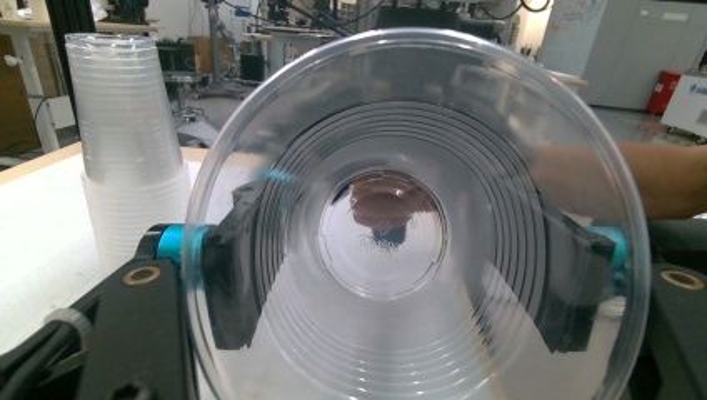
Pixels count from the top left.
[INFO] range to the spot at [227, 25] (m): 3.75
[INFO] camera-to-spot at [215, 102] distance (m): 3.45
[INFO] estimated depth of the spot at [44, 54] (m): 2.01
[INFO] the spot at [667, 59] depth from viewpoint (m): 4.04
